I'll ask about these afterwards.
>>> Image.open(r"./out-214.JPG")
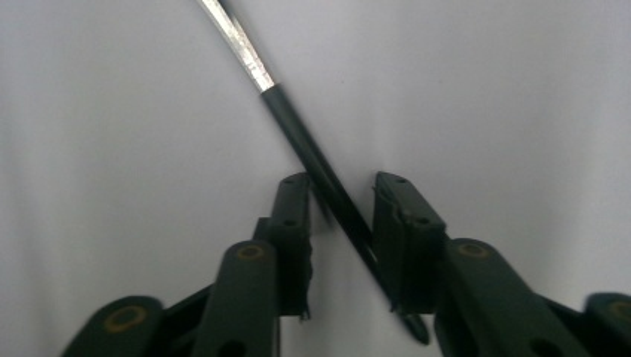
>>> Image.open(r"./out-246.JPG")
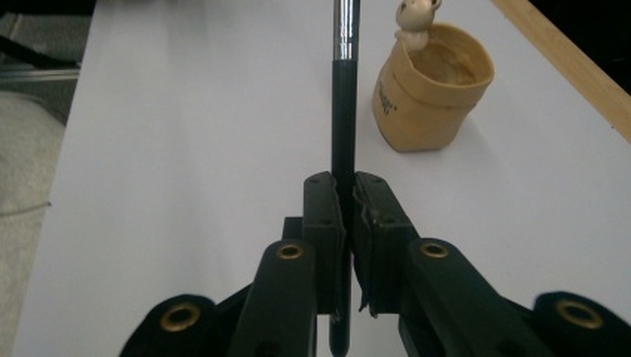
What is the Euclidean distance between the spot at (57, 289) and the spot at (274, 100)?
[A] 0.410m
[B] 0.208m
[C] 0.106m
[B]
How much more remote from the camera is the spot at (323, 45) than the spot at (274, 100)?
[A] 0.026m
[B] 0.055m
[B]
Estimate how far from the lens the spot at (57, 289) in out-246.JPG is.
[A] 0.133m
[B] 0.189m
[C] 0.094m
[B]
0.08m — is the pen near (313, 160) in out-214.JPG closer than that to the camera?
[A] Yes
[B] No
[B]
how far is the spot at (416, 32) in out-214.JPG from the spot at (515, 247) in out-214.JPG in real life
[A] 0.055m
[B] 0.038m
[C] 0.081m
[C]
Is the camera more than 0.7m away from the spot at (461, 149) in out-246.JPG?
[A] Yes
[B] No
[B]
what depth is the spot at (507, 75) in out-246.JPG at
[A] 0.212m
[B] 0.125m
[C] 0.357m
[C]
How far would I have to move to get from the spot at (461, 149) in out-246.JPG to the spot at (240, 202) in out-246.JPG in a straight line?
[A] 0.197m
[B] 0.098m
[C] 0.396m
[A]
